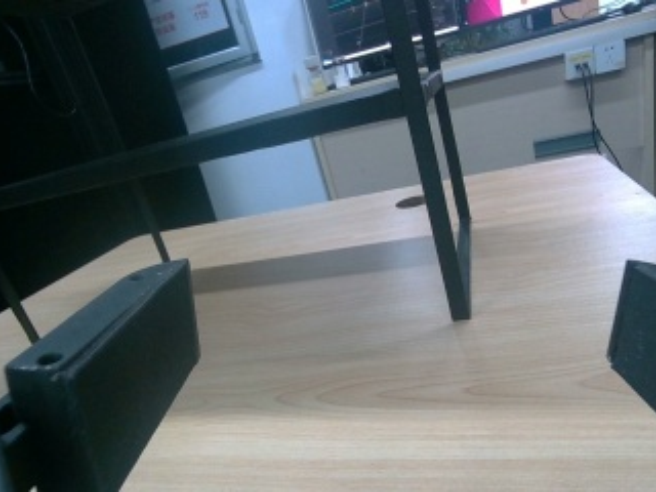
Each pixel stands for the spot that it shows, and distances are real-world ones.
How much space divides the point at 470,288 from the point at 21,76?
1.78m

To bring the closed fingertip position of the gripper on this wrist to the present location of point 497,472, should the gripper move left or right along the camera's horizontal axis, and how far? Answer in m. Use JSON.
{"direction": "right", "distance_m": 0.047}

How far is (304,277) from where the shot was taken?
41.7 centimetres

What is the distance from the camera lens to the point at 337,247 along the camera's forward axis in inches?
18.76

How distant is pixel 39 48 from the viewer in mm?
1480

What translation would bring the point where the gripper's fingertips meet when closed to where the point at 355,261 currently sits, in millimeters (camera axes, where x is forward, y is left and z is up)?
(307, -9, -8)

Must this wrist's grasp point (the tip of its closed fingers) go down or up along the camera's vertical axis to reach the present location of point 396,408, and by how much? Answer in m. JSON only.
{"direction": "down", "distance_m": 0.073}

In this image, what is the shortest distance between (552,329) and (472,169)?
1.50 metres

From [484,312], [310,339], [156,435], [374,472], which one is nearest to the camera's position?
[374,472]

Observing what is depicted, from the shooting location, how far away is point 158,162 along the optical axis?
282mm

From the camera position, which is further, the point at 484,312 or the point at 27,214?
the point at 27,214

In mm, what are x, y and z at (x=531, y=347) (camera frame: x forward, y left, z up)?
(228, -108, -54)

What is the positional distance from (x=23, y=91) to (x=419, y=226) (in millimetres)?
1658

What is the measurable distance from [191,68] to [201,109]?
0.548 feet

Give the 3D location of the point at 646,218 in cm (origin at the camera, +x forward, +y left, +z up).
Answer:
(32.9, -25.0, 2.2)

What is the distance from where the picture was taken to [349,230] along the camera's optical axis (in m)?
0.52

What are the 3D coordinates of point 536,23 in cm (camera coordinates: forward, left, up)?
(170.3, -82.8, 88.6)

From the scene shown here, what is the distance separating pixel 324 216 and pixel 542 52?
4.058 ft

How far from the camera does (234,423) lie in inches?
9.53

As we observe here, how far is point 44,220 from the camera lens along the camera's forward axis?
1511 millimetres

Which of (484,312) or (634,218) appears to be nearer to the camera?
(484,312)

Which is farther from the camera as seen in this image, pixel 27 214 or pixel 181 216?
pixel 181 216

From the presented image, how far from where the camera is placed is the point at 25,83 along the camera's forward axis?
157.9cm

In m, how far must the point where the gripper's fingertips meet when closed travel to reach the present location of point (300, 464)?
0.13

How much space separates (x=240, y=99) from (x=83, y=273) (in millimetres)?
1320

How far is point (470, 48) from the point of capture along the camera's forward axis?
1801mm

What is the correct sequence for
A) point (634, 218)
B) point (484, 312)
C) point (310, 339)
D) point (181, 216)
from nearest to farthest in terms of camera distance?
1. point (484, 312)
2. point (310, 339)
3. point (634, 218)
4. point (181, 216)
